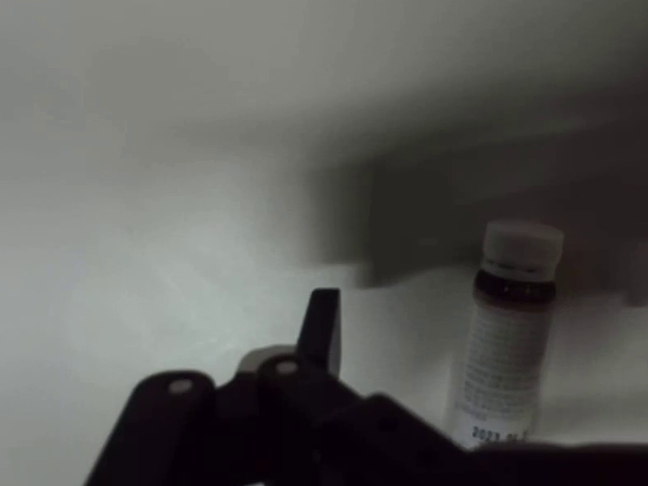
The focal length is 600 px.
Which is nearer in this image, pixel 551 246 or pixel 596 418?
pixel 551 246

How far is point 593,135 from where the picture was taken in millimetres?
171

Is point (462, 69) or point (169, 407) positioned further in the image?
point (462, 69)

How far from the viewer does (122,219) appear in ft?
0.65

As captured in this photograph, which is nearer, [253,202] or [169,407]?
[169,407]

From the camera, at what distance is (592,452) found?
0.09 meters

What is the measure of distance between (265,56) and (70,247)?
0.290 feet

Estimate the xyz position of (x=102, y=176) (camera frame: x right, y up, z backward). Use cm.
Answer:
(-6.8, 2.1, -19.6)

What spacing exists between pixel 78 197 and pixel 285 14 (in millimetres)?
87

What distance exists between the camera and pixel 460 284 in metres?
0.19

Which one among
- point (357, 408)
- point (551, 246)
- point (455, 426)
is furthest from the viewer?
point (455, 426)

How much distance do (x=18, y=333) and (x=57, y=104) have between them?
0.257 ft

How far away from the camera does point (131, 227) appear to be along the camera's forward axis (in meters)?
0.20

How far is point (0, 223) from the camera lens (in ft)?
0.67

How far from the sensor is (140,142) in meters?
0.19

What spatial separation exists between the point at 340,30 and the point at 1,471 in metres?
0.19

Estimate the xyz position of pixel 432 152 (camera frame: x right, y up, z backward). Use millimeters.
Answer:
(33, 28, -179)

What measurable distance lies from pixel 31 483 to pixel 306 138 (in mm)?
159

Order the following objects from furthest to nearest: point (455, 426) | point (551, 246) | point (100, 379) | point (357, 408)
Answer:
point (100, 379) → point (455, 426) → point (551, 246) → point (357, 408)

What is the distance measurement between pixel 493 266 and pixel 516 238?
0.42 inches

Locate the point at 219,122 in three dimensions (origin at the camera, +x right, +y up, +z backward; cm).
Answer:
(-3.1, 3.7, -18.7)

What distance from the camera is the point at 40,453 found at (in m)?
0.22

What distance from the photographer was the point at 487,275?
0.17 meters
